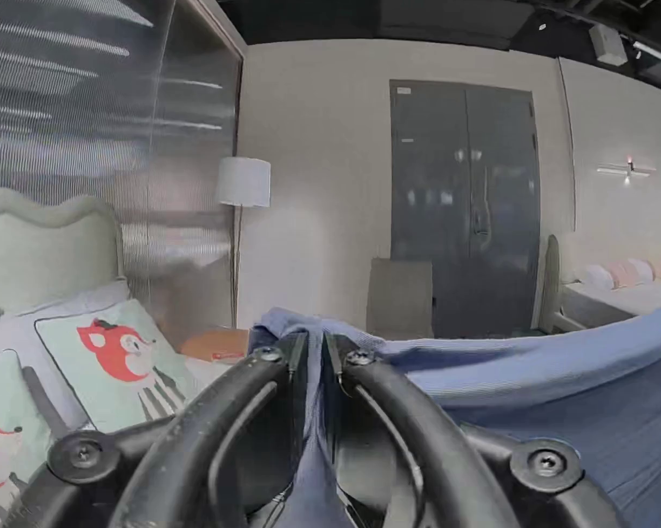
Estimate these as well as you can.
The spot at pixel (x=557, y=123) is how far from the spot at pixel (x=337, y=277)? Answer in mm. 2639 mm
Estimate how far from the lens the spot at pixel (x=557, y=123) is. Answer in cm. 226.4 cm
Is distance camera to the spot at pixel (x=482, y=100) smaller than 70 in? no
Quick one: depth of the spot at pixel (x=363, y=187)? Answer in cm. 249.6 cm
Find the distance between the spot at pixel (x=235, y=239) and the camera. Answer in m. 2.589 m
